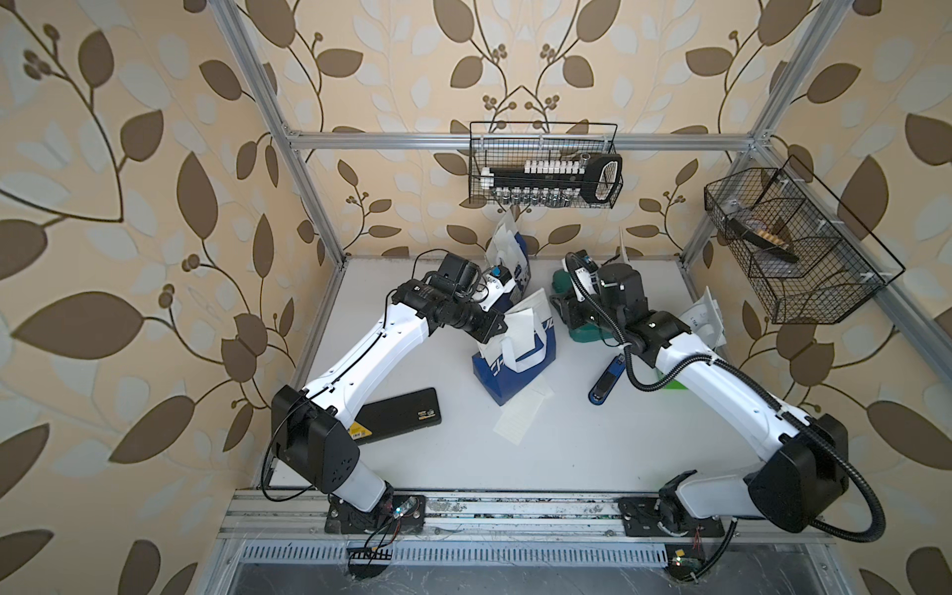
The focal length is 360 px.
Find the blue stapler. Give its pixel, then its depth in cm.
(611, 374), 92.2 cm
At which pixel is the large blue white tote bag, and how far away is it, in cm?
(506, 245), 100.8 cm
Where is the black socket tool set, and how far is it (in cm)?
(592, 177), 85.3 cm
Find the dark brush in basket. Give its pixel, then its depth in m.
(764, 240), 0.759 m
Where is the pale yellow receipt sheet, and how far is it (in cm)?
(515, 415), 89.6 cm
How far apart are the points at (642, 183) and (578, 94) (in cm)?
32.9
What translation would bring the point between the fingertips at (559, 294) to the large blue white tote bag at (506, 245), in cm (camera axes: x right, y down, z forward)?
-10.6, -13.6, 20.3
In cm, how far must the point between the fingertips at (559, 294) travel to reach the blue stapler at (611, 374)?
28.1
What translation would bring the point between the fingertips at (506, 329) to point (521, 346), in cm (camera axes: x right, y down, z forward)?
3.3, 3.6, 0.8
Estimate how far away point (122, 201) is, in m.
0.544
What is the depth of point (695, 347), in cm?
53.1
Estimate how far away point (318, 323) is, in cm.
112.9
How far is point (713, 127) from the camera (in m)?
0.923
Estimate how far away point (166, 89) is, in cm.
62.1
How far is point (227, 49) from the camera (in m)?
0.764
